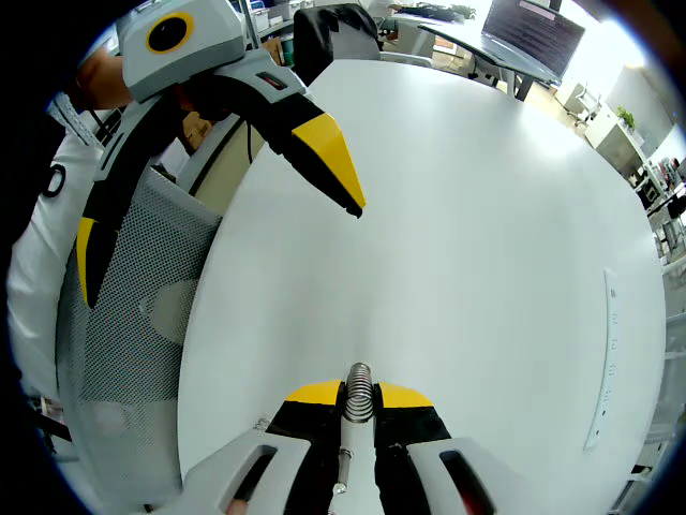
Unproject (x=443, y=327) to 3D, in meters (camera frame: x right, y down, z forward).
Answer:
(0.081, 0.048, 0.191)

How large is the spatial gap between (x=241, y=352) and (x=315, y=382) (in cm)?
7.7

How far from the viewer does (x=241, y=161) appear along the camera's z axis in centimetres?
113.4

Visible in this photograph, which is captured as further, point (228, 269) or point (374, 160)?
point (374, 160)

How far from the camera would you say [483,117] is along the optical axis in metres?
0.281

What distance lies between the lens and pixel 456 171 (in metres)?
0.241

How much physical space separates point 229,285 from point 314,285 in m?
0.091

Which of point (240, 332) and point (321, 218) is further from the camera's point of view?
point (321, 218)

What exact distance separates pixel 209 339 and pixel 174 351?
0.264ft

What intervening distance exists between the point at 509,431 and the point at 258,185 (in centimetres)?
40.1

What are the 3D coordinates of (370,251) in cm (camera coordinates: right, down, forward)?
(1.6, -2.2, 21.4)

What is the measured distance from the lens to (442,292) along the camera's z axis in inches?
7.87

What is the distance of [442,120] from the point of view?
0.273 metres

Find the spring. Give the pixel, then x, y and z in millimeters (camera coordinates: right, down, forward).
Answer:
(359, 392), at (3, 55, 97)

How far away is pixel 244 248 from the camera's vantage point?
22.0 centimetres

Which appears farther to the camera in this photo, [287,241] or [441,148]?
[441,148]

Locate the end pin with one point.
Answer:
[341,465]

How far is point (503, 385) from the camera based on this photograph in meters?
0.170

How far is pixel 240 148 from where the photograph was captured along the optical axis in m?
1.174
